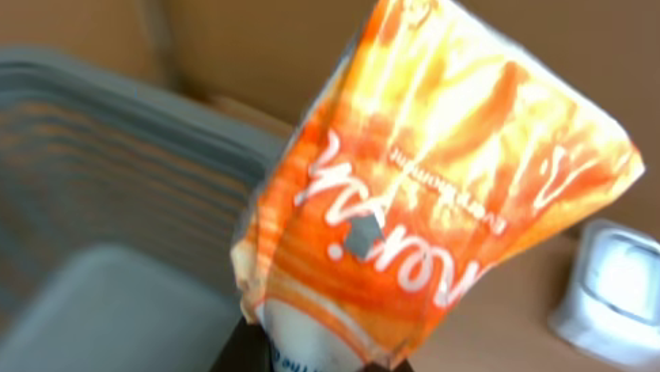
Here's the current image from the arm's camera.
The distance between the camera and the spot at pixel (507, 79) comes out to 7 centimeters.
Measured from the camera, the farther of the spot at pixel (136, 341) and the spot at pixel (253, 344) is the spot at pixel (136, 341).
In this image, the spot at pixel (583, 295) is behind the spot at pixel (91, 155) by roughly 13 centimeters.
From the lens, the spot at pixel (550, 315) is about 54 centimeters away.
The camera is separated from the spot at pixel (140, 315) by 46 centimeters.
